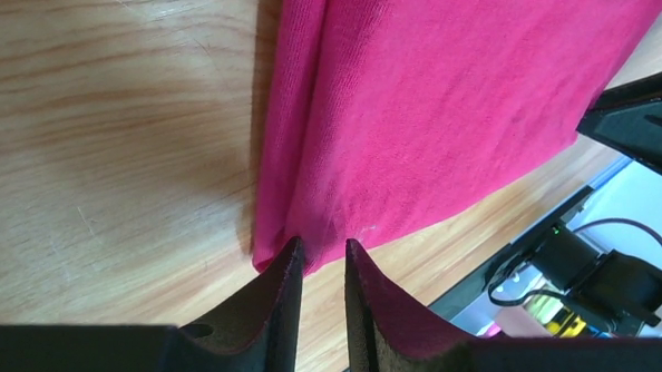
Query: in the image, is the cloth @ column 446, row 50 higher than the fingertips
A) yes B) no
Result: A
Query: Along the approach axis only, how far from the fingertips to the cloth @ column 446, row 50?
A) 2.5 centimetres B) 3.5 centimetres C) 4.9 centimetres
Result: C
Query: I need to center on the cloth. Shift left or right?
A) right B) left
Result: A
